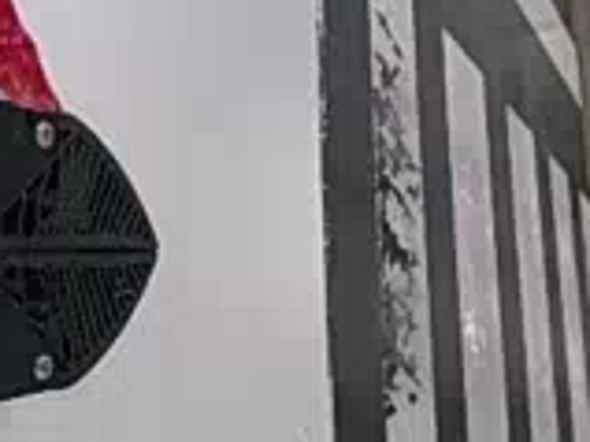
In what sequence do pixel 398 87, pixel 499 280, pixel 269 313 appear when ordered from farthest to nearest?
pixel 499 280, pixel 398 87, pixel 269 313

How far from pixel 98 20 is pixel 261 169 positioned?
15.8 centimetres

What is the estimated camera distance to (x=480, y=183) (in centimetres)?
359.2

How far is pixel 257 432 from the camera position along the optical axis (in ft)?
1.680

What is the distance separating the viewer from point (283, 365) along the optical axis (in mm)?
549

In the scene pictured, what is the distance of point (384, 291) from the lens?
2.538 metres

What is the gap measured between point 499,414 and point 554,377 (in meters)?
1.091

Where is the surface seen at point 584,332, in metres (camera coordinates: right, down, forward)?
(1.967, 0.757, 5.256)

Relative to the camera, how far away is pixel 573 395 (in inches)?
184.60

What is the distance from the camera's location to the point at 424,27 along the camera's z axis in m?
3.236

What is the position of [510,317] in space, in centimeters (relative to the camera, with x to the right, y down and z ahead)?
(102.9, 46.0, 373.7)

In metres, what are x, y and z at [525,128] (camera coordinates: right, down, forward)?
(1.327, -0.533, 4.524)

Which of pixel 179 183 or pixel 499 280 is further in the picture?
pixel 499 280

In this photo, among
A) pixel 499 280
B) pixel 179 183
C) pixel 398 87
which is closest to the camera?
pixel 179 183

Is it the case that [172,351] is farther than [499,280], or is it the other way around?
[499,280]

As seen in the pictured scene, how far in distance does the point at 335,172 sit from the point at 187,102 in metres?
1.872

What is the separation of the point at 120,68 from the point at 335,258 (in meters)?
1.850

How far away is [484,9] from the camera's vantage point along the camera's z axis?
4110 mm

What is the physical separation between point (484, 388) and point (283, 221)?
113.70 inches

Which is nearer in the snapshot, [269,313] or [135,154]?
[135,154]

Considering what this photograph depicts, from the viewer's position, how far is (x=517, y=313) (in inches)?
151.03

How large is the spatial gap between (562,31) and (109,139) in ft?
20.300

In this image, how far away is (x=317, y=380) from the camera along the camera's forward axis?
0.582 meters
